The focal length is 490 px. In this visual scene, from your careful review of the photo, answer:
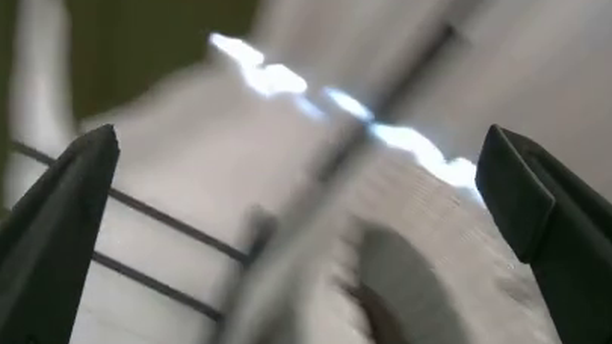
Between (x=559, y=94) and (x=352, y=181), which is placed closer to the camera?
(x=352, y=181)

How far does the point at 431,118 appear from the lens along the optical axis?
4.688 ft

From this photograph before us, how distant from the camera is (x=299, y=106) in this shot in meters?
1.391

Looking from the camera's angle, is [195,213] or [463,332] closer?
[463,332]

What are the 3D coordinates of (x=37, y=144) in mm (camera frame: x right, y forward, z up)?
(-582, 1007, 61)

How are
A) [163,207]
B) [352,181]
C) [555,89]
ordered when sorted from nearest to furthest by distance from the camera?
[352,181] → [163,207] → [555,89]

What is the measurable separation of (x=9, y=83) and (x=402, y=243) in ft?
2.262

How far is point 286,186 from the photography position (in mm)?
1237

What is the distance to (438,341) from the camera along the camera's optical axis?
899 millimetres

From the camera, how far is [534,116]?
1321 millimetres

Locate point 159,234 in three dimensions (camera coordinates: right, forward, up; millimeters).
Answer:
(-313, 1021, -132)

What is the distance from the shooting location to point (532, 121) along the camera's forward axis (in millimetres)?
1334

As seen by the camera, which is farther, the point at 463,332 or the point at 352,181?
the point at 463,332

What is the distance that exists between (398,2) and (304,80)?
355 millimetres

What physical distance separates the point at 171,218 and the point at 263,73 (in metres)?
0.538

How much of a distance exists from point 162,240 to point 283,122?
0.488m

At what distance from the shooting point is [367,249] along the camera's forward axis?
963mm

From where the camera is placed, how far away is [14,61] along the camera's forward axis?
1.486 feet

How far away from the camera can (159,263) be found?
0.989 metres

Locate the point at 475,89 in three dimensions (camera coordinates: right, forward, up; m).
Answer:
(0.439, 1.316, 0.218)

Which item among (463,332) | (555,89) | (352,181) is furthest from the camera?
(555,89)

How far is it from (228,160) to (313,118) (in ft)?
1.016

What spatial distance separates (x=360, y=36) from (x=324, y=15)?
11.1 cm
